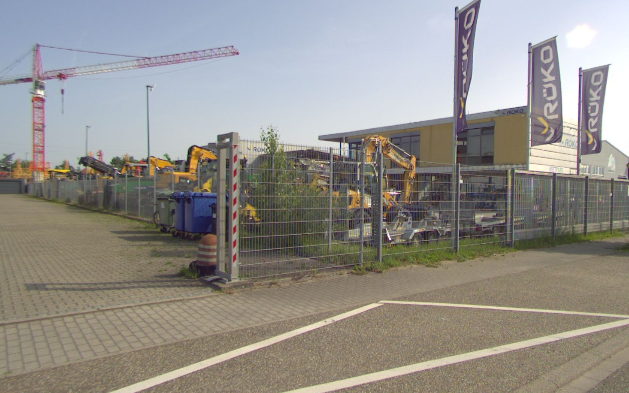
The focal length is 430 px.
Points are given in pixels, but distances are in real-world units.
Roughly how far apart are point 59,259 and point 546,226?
12420 mm

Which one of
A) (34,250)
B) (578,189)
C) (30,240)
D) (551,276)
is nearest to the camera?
(551,276)

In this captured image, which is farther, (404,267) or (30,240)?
(30,240)

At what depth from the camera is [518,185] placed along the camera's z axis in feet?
38.7

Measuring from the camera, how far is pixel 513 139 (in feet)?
106

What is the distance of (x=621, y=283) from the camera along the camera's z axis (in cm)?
707

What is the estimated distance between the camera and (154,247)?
34.1 feet

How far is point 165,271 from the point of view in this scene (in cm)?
728

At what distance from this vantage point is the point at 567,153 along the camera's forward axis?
3527cm

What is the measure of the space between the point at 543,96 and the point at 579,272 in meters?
6.91

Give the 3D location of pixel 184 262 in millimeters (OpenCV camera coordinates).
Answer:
(-2498, 1225, 8286)

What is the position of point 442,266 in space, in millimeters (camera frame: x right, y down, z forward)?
(2475, 1294, 8117)

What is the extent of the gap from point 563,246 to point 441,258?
5026 mm

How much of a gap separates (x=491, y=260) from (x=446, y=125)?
98.6ft

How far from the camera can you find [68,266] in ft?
25.5

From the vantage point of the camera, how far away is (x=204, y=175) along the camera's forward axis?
1479 cm

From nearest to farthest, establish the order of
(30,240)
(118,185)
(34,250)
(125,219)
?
1. (34,250)
2. (30,240)
3. (125,219)
4. (118,185)

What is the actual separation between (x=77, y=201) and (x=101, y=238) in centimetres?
2576

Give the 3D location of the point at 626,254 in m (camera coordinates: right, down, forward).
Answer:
(7.82, 1.39, 10.40)

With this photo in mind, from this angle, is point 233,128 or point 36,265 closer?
point 233,128

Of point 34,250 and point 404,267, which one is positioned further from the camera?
point 34,250

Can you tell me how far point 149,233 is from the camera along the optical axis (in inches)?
549

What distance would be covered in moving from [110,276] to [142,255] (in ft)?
7.52
